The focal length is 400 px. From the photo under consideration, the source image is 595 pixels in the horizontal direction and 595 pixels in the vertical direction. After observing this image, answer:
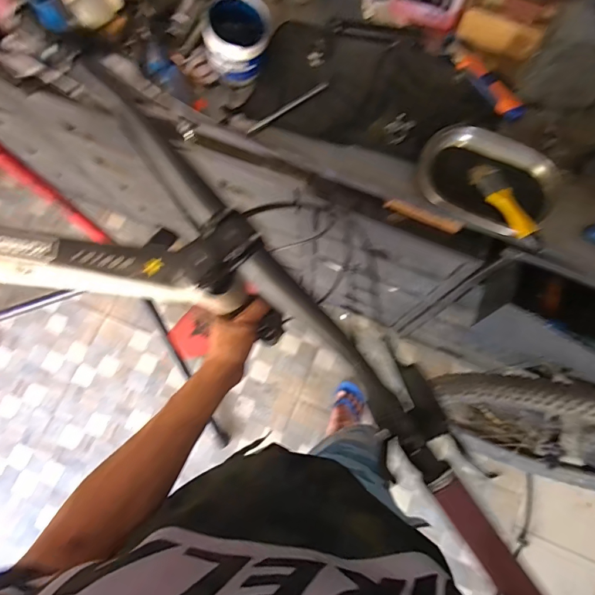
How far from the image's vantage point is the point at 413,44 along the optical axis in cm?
71.2

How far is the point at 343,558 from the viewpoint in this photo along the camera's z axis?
27.2 cm

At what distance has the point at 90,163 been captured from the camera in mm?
1162

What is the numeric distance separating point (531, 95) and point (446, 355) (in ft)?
3.24

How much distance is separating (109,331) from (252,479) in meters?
1.25

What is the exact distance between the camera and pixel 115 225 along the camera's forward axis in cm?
157.8

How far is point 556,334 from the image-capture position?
711 mm

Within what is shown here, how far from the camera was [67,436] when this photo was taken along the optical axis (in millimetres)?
1391

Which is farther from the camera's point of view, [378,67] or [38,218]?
[38,218]

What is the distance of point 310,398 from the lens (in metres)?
1.40

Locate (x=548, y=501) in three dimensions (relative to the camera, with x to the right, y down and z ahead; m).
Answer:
(0.809, 0.657, 1.277)

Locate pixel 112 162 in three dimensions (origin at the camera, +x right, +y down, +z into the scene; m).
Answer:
(-0.540, -0.394, 1.159)

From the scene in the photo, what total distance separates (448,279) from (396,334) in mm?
591

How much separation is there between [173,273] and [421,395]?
287mm

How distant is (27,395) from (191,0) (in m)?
1.37

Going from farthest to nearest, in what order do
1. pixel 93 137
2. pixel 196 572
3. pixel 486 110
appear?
pixel 93 137 > pixel 486 110 > pixel 196 572

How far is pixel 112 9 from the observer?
73.8cm

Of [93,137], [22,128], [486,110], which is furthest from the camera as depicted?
[22,128]

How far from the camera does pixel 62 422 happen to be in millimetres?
1405

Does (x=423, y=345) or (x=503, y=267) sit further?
(x=423, y=345)

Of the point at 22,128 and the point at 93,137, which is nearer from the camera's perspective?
the point at 93,137

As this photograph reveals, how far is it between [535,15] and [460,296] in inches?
21.84

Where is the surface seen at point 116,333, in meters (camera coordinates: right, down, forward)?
(-0.672, 0.132, 1.471)
